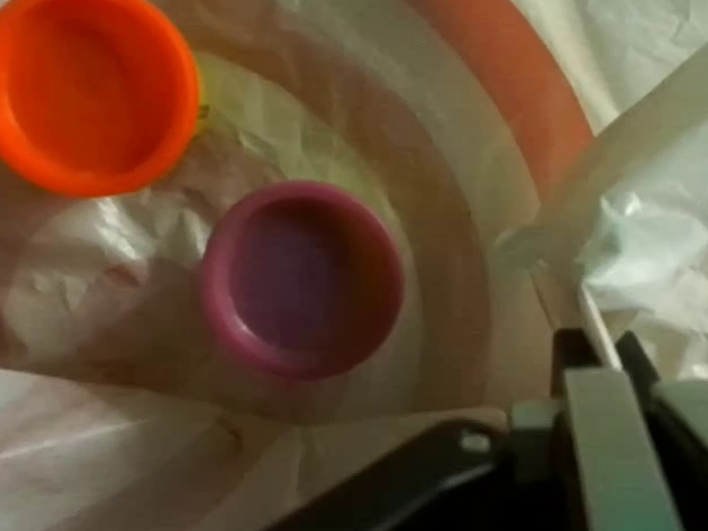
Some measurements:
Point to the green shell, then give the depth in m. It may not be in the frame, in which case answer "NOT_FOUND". NOT_FOUND
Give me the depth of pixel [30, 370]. around 0.274 m
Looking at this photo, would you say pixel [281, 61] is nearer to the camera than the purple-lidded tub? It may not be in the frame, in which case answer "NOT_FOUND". no
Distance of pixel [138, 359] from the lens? around 0.272 m
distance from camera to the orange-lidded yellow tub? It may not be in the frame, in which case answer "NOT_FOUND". around 0.212 m
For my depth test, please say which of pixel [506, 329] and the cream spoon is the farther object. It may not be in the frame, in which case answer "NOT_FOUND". NOT_FOUND
